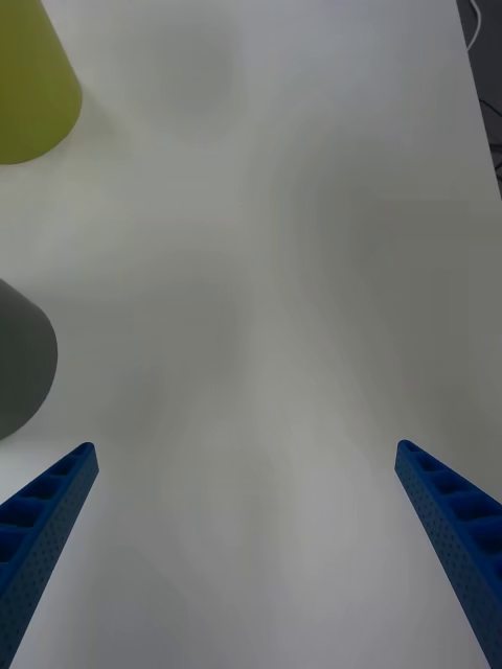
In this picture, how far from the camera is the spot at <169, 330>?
About 40.4 cm.
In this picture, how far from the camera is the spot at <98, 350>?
About 40.9 cm.
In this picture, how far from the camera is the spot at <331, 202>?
About 42.2 cm.
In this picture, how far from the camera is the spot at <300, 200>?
About 42.7 cm.
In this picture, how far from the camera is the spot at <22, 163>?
About 48.0 cm.
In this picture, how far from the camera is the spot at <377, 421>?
About 36.2 cm.
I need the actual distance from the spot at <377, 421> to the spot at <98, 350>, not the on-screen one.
About 27.4 cm.
